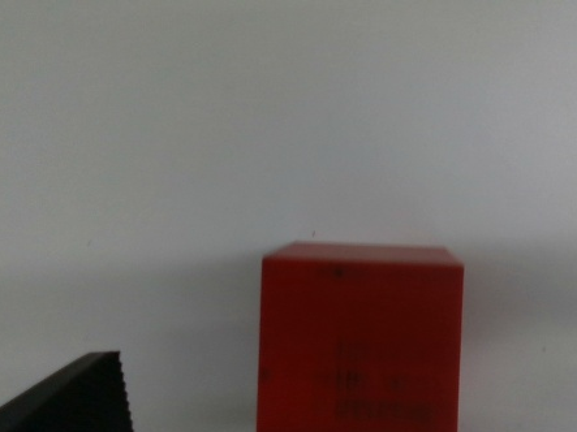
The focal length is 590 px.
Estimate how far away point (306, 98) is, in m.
0.198
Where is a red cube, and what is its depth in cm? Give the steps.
Position in the image: (362, 319)
Endpoints: (259, 349), (459, 357)
Size in pixels = √((459 - 259)² + (357 - 349)²) = 200 px
Physical size ≈ 5.2 cm
Depth = focal length · physical size / size in pixels = 590 · 5.2 / 200 = 15.3 cm
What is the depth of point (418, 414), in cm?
15.4
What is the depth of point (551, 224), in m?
0.193
